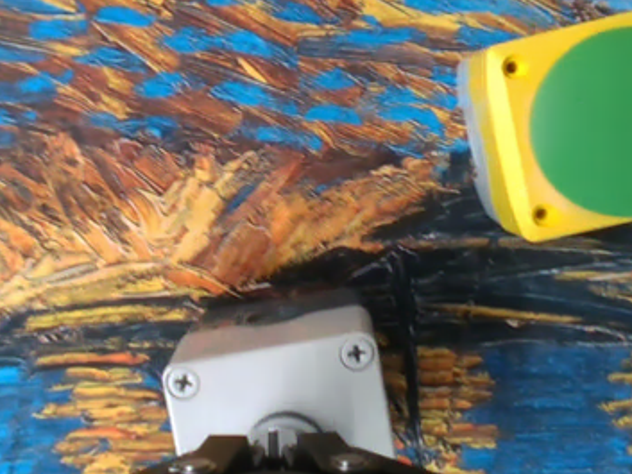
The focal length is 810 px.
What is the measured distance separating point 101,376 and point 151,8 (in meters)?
0.16

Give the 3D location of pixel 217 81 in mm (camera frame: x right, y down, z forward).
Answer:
(-42, -67, 343)

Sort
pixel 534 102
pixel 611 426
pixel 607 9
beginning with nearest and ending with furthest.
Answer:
pixel 534 102
pixel 607 9
pixel 611 426

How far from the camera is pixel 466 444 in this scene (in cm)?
36.4

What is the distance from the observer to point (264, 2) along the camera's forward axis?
0.34 m

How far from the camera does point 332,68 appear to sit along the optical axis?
0.34 metres

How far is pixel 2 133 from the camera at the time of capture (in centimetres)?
34.5

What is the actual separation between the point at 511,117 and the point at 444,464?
167 millimetres

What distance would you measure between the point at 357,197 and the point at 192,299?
85 mm

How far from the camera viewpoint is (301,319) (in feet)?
1.02

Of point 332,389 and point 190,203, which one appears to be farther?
point 190,203

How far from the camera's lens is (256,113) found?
13.55 inches

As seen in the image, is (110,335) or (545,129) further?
(110,335)

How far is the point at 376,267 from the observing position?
13.85 inches

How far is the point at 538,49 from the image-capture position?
27.6cm

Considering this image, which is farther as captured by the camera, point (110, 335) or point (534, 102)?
point (110, 335)

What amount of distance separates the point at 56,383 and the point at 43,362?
0.44 inches

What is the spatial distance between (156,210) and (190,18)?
0.08 m

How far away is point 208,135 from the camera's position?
0.35 metres

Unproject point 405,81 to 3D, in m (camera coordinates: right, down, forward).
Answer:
(0.038, -0.066, 0.343)

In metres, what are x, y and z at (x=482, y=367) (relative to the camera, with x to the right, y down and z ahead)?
(0.073, 0.057, 0.359)

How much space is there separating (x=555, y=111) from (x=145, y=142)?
0.564ft

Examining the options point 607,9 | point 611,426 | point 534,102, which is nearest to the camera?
point 534,102
